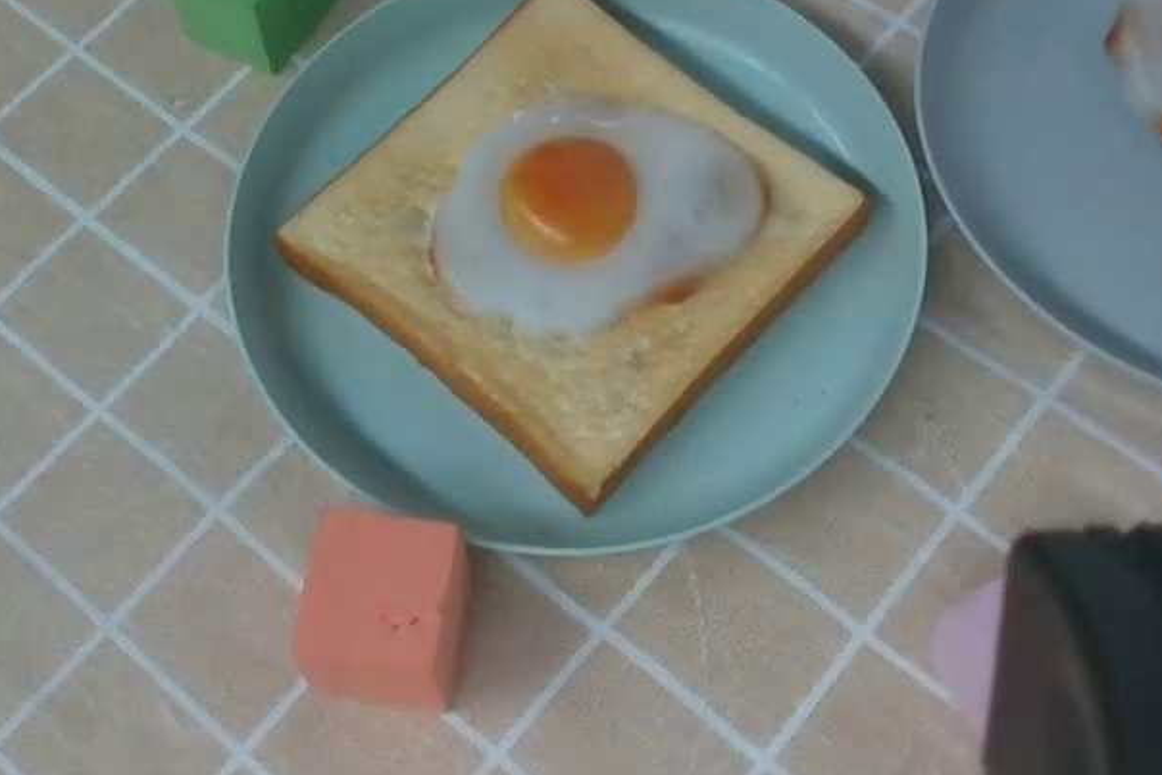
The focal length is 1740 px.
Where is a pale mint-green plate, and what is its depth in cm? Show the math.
Position in the image: (368, 408)
Edge pixels: (227, 252), (926, 252)
Size in the image = 926 - 227 = 699 px
Physical size ≈ 19.0 cm
Depth = focal length * physical size / size in the image = 1740 * 19.0 / 699 = 47.3 cm
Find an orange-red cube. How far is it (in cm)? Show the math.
Position in the image: (385, 568)
Edge pixels: (366, 701), (398, 515)
Size in the image = sqrt((398 - 366)^2 + (701 - 515)^2) = 189 px
Physical size ≈ 4.5 cm
Depth = focal length * physical size / size in the image = 1740 * 4.5 / 189 = 41.4 cm
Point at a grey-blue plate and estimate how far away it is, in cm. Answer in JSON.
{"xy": [1070, 193], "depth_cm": 48.1}
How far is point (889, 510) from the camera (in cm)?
44.2
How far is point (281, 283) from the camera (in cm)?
49.4
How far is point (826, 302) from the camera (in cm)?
47.0
